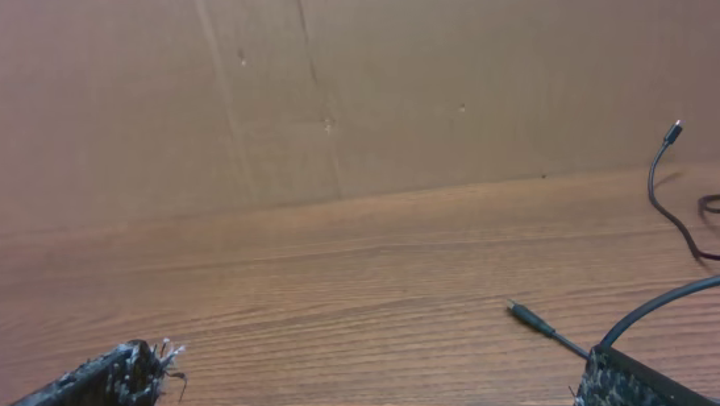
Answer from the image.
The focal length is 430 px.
* **the spot at x=679, y=298 distance from viewpoint:** 33 centimeters
* **measured depth of the spot at x=15, y=177:** 75 centimeters
* **the spot at x=113, y=58 depth estimate:** 63 centimeters
* **estimated 3D distance, the spot at x=38, y=295 to the spot at x=15, y=177:** 30 centimeters
* **the spot at x=325, y=381 distance from the spot at x=113, y=58:** 56 centimeters
* **range to the spot at x=325, y=381:** 34 centimeters
* **Euclidean distance the spot at x=679, y=298 to the spot at x=350, y=330:** 28 centimeters
